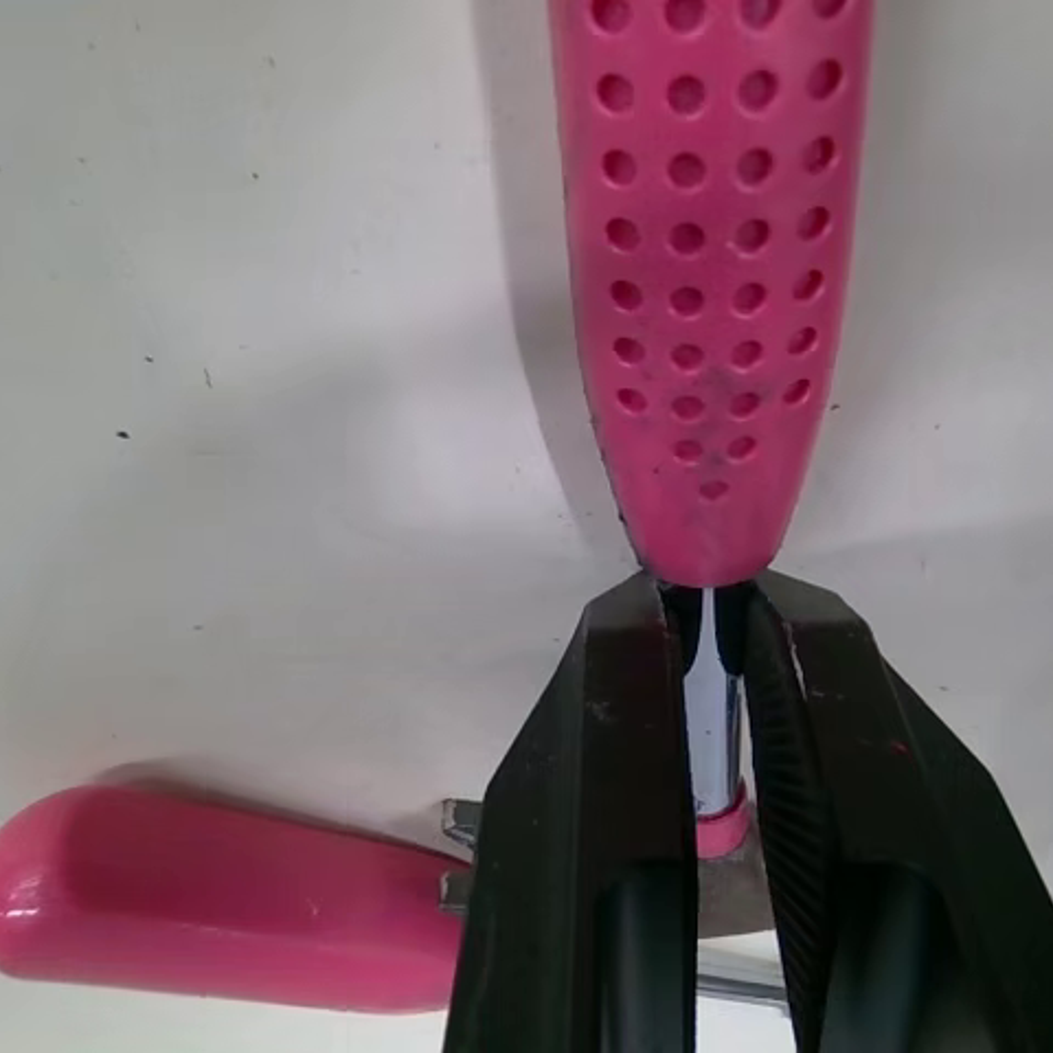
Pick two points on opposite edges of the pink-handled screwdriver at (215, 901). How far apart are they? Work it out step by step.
Actual size ≈ 2.5 cm
Edges: (206, 997), (226, 799)
Apparent size = √((226 - 206)² + (997 - 799)²) = 199 px
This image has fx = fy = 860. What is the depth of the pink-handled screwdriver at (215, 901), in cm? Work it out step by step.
Depth = focal length · actual size / apparent size = 860 · 2.5 / 199 = 10.8 cm
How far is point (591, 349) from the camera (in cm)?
7.3
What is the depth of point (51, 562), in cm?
9.2
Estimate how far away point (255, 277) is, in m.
0.08
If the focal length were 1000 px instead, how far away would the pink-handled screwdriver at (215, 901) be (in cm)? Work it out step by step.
Depth = focal length · actual size / apparent size = 1000 · 2.5 / 199 = 12.6 cm
